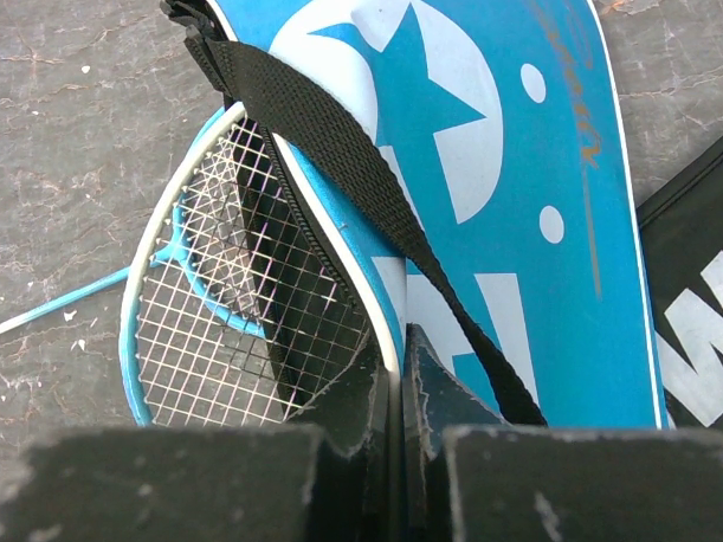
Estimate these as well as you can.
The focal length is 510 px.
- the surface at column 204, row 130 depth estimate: 377 millimeters
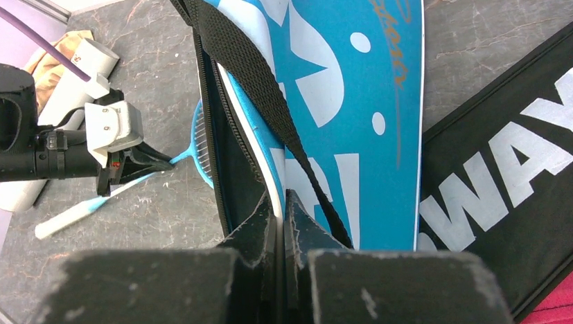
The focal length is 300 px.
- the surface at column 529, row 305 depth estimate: 206 millimeters
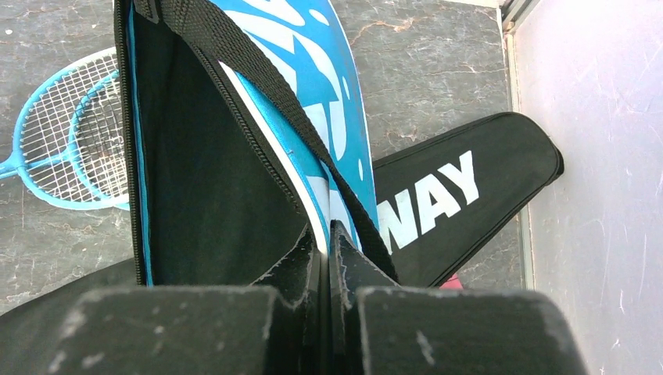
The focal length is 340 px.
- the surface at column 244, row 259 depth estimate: 248 millimeters
